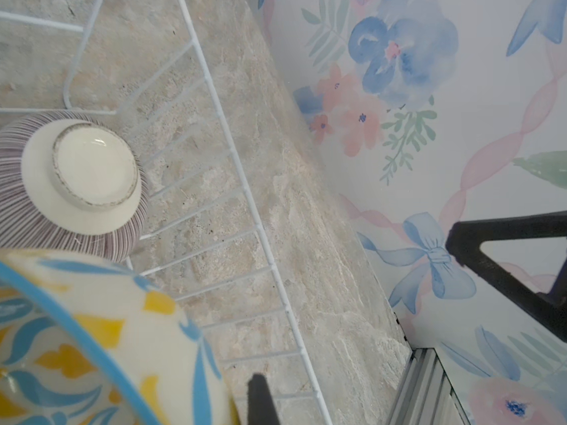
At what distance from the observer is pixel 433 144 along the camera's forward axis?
0.545 meters

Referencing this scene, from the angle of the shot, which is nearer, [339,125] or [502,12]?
[502,12]

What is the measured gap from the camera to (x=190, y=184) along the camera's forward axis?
33.3cm

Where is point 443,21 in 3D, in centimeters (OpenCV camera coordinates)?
(21.1, -24.2, 49.2)

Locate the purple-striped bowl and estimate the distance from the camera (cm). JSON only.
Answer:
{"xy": [66, 184], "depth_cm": 16.0}

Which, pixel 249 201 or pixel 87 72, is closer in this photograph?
pixel 249 201

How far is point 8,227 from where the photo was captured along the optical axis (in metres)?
0.158

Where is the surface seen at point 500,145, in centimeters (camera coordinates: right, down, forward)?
(28.2, -8.5, 50.5)

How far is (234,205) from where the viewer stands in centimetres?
37.4

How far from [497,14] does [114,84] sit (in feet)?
1.534

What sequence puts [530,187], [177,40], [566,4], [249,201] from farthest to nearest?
[530,187]
[566,4]
[177,40]
[249,201]

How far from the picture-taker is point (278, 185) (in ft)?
1.464

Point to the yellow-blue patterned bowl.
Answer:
(14,363)

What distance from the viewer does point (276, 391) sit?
0.347m

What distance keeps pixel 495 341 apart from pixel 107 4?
27.18 inches

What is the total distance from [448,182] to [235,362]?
409 millimetres

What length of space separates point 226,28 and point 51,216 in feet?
1.267

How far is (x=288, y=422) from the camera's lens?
0.347 metres

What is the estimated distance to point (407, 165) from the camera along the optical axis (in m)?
0.572
